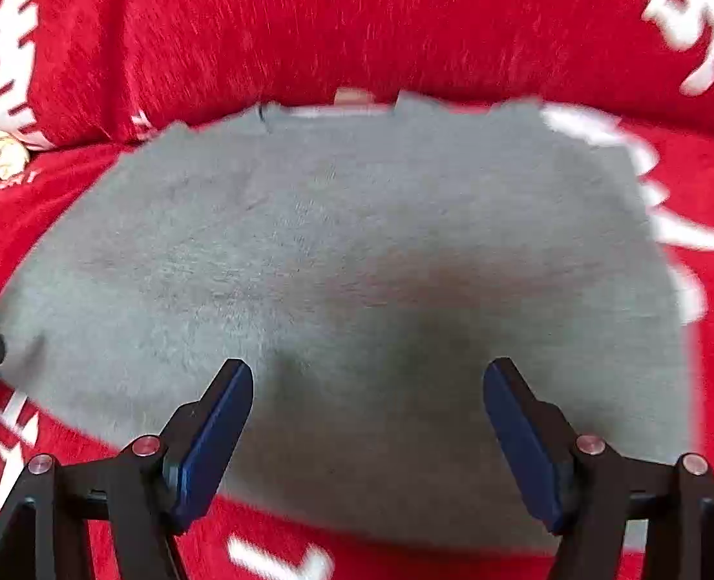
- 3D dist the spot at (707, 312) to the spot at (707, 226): 3.0 in
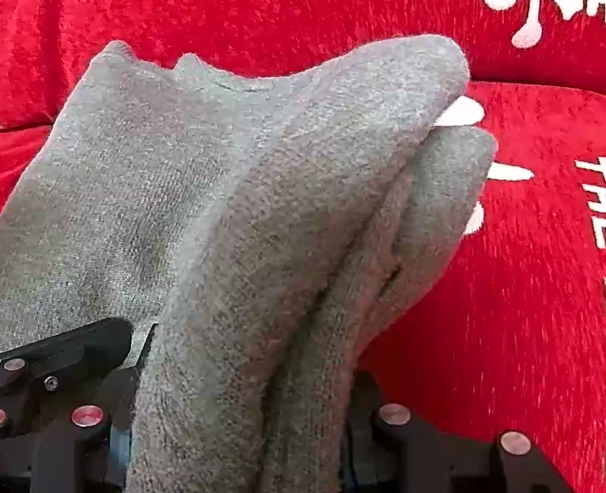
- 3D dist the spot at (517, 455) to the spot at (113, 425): 3.2 in
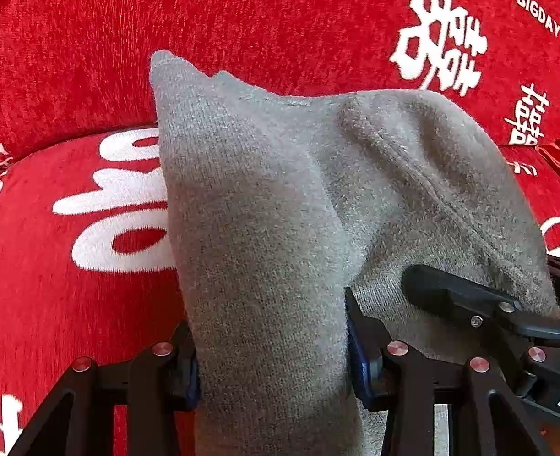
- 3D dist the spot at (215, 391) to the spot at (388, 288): 3.1 in
